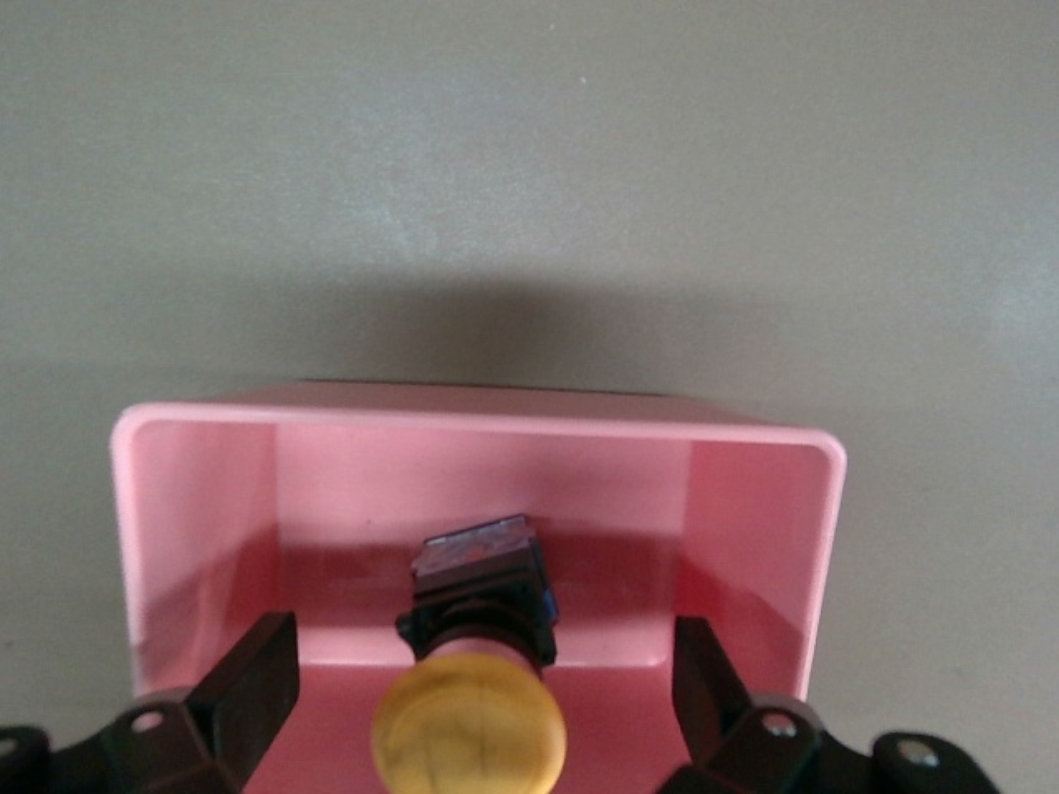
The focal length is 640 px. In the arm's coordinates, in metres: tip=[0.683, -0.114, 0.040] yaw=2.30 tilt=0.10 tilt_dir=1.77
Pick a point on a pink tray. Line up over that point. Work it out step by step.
Pink tray: pixel (753, 515)
Going straight down, the gripper lands at: (491, 632)
Gap right in the picture ≈ 0.067 m
Gap up in the picture ≈ 0.029 m
Picture right, in the arm's axes = (cos(yaw), sin(yaw)) = (cos(2.30), sin(2.30)) = (-0.666, 0.746)
Picture up, in the arm's axes = (-sin(yaw), cos(yaw)) = (-0.746, -0.666)
Move = gap right × picture right + gap up × picture up = 0.067 × (-0.666, 0.746) + 0.029 × (-0.746, -0.666) = (-0.066, 0.031) m
Goal = tip + move = (0.683, -0.114) + (-0.066, 0.031) = (0.617, -0.083) m
Distance to move = √((-0.066)² + 0.031²) = 0.073 m
Lined up before moving (within 0.02 m)? 0.073 ≥ 0.02, so no
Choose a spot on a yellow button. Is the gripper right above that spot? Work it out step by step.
Yellow button: pixel (467, 735)
Going straight down, the gripper lands at: (491, 632)
Gap right in the picture ≈ -0.007 m
Gap up in the picture ≈ 0.005 m (measured parallel to the ground, though from here the point appears below the landing spot)
Picture right, in the arm's axes = (cos(yaw), sin(yaw)) = (cos(2.30), sin(2.30)) = (-0.666, 0.746)
Picture up, in the arm's axes = (-sin(yaw), cos(yaw)) = (-0.746, -0.666)
Move = gap right × picture right + gap up × picture up = -0.007 × (-0.666, 0.746) + 0.005 × (-0.746, -0.666) = (0.001, -0.009) m
Goal = tip + move = (0.683, -0.114) + (0.001, -0.009) = (0.684, -0.123) m
Distance to move = √(0.001² + (-0.009)²) = 0.009 m
Lined up (within 0.02 m)? 0.009 < 0.02, so yes
